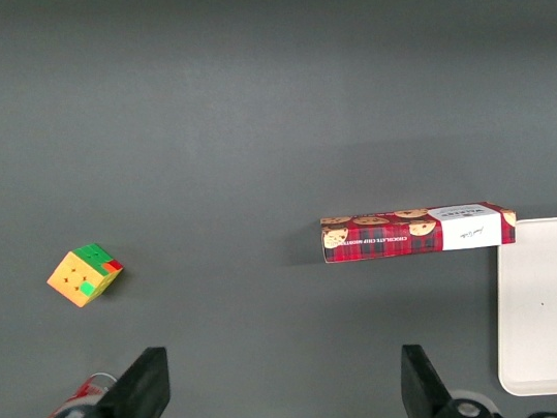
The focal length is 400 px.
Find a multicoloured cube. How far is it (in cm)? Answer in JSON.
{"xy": [86, 275], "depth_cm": 52.9}
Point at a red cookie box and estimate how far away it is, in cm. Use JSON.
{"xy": [416, 231], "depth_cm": 48.3}
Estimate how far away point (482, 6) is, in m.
0.53
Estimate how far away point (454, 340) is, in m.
0.59
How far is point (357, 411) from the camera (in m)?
0.61
